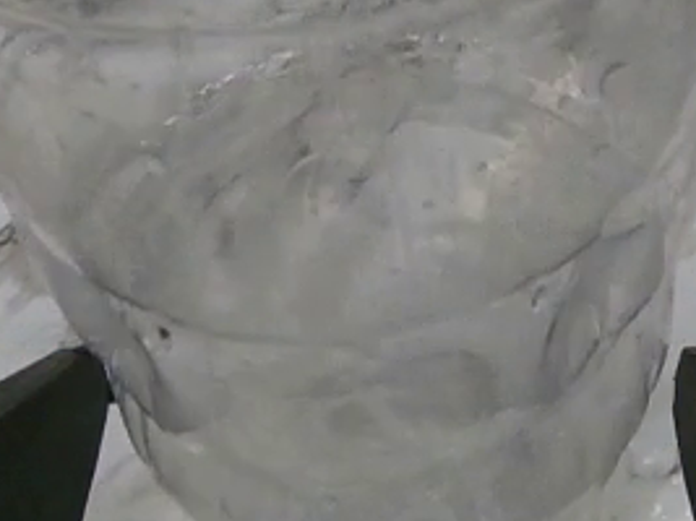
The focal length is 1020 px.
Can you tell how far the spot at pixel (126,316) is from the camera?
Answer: 28.6 cm
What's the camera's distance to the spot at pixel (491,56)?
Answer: 31.8 cm
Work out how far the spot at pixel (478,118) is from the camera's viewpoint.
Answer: 31.1 cm
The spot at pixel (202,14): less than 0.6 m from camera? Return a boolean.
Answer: true
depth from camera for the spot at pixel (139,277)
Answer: 28.9 cm
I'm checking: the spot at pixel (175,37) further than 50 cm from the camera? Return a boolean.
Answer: false
